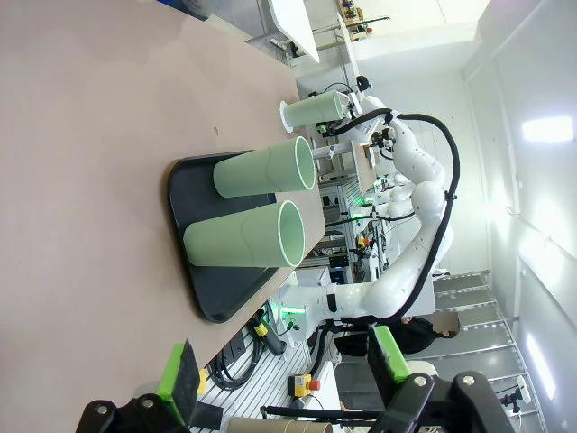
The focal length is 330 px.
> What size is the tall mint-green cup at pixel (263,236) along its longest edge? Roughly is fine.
17 cm.
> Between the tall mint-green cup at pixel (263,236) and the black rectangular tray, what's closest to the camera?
The tall mint-green cup.
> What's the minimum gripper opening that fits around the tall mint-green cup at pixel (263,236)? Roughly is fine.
7 cm.
